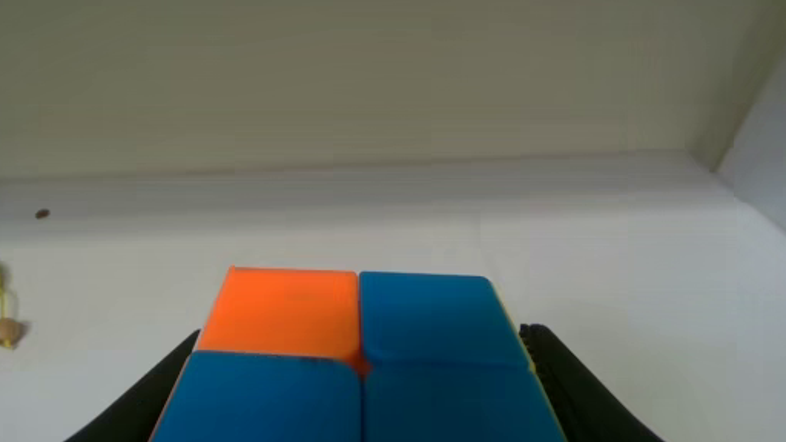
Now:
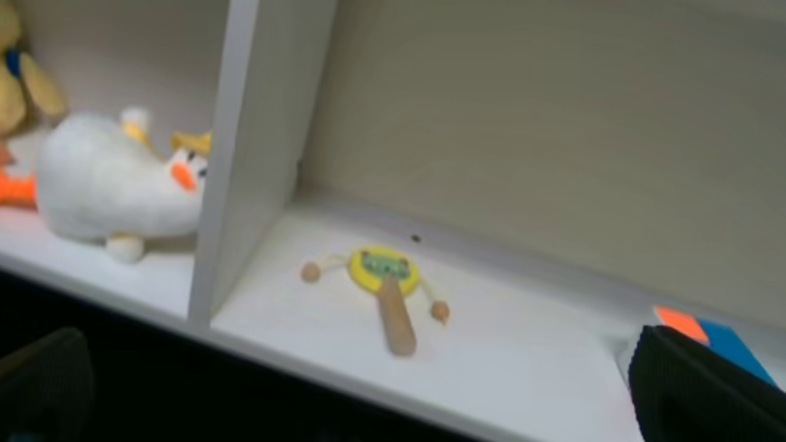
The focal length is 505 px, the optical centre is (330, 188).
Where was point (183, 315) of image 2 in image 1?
out of view
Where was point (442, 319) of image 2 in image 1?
[8, 343]
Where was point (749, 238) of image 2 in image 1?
[457, 61]
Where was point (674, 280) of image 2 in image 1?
[400, 142]
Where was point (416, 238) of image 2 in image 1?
[43, 213]
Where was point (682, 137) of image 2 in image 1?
out of view
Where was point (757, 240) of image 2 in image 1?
[466, 60]
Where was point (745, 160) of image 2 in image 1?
out of view
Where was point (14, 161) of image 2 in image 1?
out of view
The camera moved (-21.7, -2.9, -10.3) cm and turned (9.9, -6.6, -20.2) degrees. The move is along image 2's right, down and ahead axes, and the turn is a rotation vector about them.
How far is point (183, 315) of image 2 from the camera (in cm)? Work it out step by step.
Same point in image 1: out of view, so can't triangulate
Estimated depth ≈ 28.6 cm
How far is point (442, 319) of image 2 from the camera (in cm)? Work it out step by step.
Same point in image 1: (8, 343)
Lens distortion: small
Corrected for the turn = (8, 343) rotated by (-9.9, 6.6, 20.2) degrees = (24, 316)
Disparity in x = 24 − 442 = -418 px
Pixels from centre = 24 − 330 = -306 px
Depth = (focal length × move right − pixels from centre × move ahead) ÷ disparity = (505 × (-21.7) − (-306) × (-10.3)) ÷ (-418) = (-10958.5 − 3151.8) ÷ (-418) = -14110.3 ÷ (-418) = 33.8 cm
